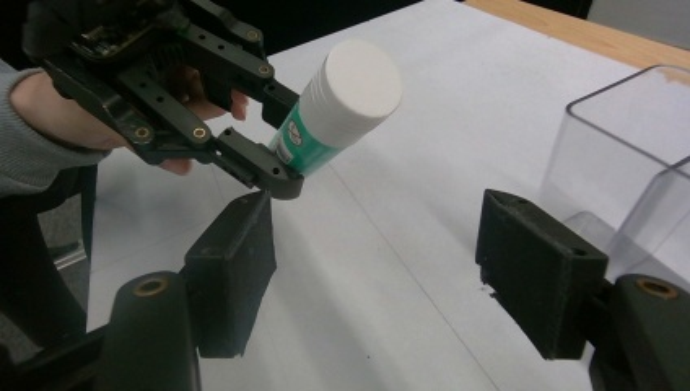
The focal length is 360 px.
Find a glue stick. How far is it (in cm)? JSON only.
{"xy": [350, 96], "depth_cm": 10.3}
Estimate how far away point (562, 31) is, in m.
0.433
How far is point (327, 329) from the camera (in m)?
0.203
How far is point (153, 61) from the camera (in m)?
0.168
